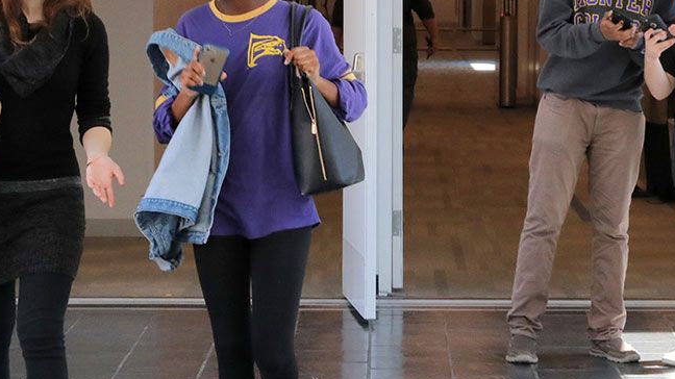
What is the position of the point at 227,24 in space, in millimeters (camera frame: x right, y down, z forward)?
(-274, -412, 4252)

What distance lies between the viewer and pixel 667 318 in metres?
7.47

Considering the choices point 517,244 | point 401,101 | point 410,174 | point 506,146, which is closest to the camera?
point 401,101

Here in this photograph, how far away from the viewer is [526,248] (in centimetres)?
650

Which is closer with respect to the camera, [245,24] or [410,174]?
[245,24]

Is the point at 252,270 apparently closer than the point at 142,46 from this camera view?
Yes

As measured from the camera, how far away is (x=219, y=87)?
416cm

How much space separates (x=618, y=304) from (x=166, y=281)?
270cm

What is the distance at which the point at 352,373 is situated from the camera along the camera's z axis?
6.35 m

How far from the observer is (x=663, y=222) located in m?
10.6

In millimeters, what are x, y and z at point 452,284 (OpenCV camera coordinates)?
(551, 456, 8220)

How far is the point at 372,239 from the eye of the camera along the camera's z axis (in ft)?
24.0

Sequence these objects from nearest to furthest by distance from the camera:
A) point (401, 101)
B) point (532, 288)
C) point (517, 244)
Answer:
point (532, 288) < point (401, 101) < point (517, 244)

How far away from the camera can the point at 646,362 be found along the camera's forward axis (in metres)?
6.52

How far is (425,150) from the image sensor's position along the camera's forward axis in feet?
51.6

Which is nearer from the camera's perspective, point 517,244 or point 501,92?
point 517,244

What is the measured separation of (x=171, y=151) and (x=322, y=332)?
313cm

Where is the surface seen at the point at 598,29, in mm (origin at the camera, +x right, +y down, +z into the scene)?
(931, -571, 6101)

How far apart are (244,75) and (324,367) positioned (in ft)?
7.94

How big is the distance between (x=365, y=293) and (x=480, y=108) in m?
14.3

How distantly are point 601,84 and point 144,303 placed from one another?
259cm

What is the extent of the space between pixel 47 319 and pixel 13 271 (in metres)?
0.15

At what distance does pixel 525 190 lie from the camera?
12.3 m
